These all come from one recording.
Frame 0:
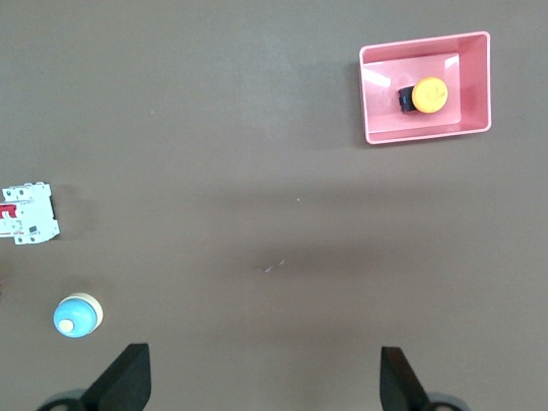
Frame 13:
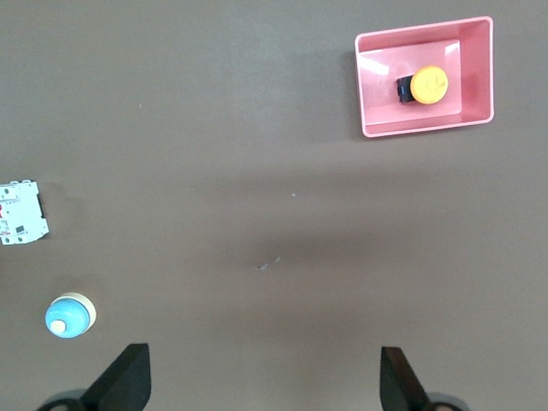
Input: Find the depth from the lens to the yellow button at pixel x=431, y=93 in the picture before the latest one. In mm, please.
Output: 429 millimeters.
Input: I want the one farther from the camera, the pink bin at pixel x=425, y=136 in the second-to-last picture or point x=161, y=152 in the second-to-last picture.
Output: Point x=161, y=152 in the second-to-last picture.
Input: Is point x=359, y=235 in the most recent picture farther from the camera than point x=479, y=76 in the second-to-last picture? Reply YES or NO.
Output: YES.
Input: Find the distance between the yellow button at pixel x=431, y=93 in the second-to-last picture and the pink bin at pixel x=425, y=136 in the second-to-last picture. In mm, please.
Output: 48 millimeters.
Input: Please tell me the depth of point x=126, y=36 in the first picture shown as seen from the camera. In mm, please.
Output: 522 millimeters.
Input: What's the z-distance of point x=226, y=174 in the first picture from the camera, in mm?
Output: 548 millimeters.
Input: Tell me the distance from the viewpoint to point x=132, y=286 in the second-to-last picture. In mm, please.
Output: 594 millimeters.
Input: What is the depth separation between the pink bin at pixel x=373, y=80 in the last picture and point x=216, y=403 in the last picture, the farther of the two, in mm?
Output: 128 millimeters.
